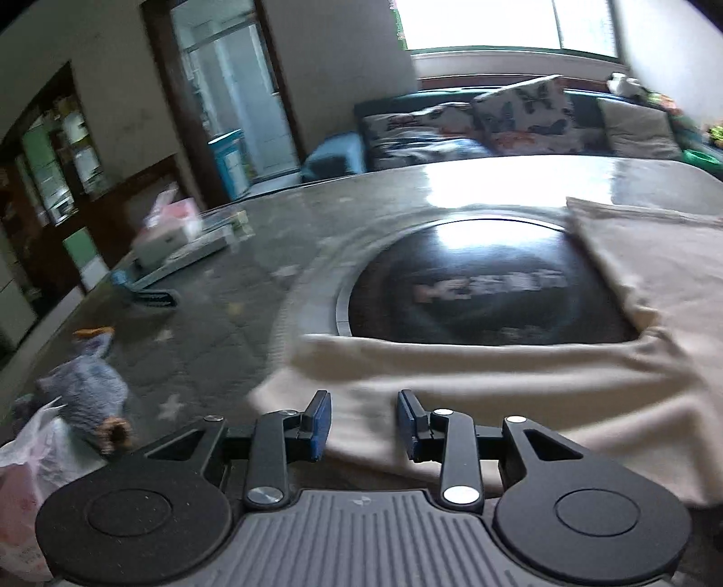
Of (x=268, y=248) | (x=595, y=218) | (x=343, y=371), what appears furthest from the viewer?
(x=268, y=248)

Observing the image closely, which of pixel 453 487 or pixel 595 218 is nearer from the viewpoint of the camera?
pixel 453 487

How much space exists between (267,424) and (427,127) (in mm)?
1886

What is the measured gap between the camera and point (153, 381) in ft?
0.77

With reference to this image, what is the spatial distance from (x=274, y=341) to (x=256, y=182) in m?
3.99

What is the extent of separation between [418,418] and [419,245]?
0.23m

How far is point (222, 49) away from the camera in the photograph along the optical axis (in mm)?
2914

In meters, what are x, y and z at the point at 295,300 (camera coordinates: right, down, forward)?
(-0.057, -0.014, 0.276)

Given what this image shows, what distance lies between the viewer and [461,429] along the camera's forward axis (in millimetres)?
92

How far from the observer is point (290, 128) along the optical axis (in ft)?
6.21

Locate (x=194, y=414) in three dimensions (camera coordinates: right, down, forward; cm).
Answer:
(-11.4, 6.5, 19.9)

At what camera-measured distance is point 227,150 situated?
110.23 inches

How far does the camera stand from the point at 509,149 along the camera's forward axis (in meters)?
1.56

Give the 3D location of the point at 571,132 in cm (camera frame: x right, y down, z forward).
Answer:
(122.3, -109.3, 148.2)

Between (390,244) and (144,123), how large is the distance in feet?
8.46

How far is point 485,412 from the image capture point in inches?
6.16

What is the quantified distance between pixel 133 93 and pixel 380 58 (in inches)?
70.30

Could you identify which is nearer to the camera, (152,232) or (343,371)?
(343,371)

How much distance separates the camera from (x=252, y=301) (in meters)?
0.29

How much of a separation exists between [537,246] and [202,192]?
2.52 meters

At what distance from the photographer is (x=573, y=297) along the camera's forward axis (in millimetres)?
212

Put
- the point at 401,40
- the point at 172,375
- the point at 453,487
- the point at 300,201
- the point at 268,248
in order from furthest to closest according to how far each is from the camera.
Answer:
the point at 401,40, the point at 300,201, the point at 268,248, the point at 172,375, the point at 453,487
